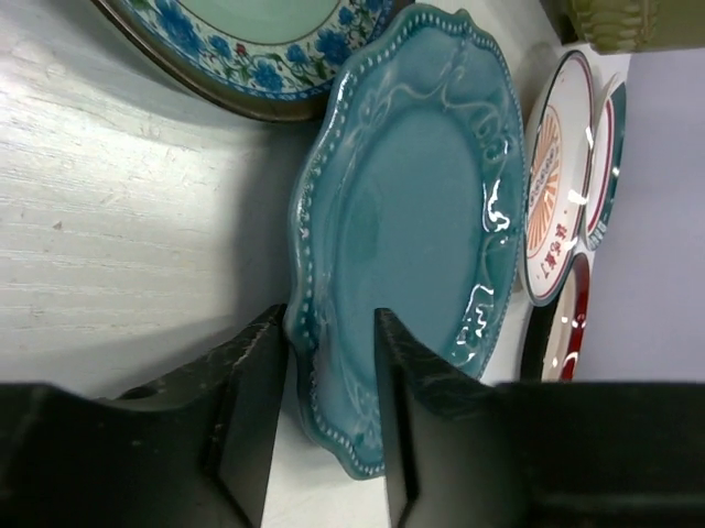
- Estimate the camera's range to the spot at pixel (588, 254).
- Its depth is about 63.8 centimetres.
- How far apart, point to point, are the spot at pixel (136, 197) and the spot at pixel (652, 165)?
- 80.5 centimetres or so.
- Give me the depth of the spot at pixel (201, 303).
- 12.6 centimetres from the camera.
